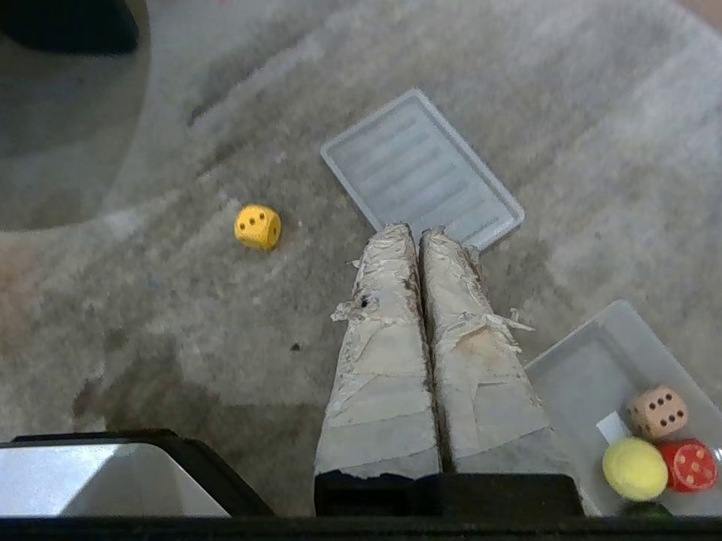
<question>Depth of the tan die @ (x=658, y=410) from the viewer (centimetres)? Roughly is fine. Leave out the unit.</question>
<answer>53</answer>
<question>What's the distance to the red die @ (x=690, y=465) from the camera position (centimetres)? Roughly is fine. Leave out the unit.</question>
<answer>51</answer>
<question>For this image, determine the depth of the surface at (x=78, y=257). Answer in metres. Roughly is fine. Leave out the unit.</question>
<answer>0.74</answer>
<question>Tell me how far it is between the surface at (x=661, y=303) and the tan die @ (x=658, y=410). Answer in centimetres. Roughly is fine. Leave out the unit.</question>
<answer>15</answer>
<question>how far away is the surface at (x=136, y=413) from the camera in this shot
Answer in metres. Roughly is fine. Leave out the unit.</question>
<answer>0.66</answer>
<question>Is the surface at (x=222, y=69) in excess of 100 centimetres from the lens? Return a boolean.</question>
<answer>False</answer>
